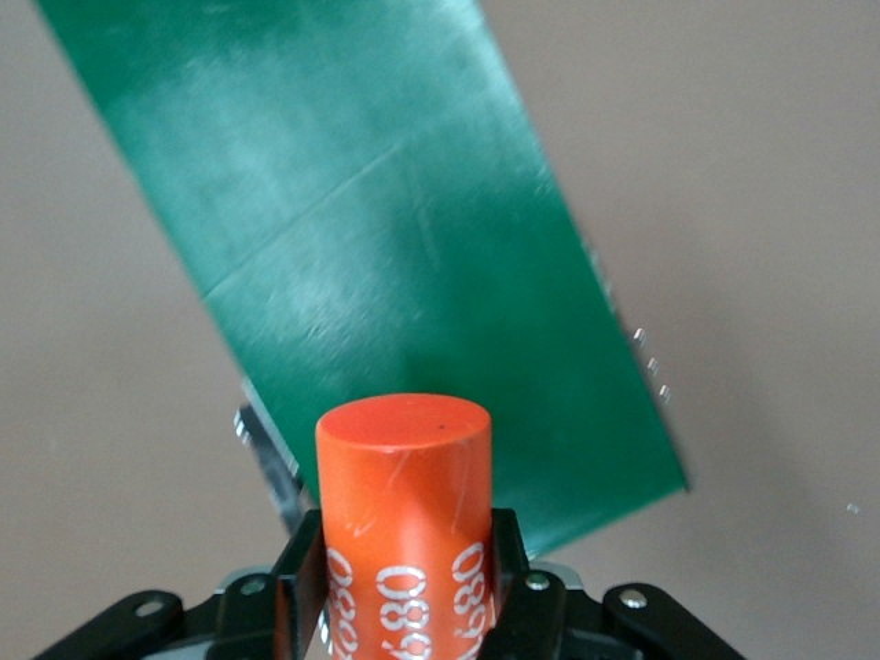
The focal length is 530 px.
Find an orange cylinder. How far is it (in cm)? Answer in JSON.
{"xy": [404, 459], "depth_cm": 11.6}
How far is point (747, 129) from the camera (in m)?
0.28
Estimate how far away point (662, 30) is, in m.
0.27
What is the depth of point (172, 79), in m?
0.20
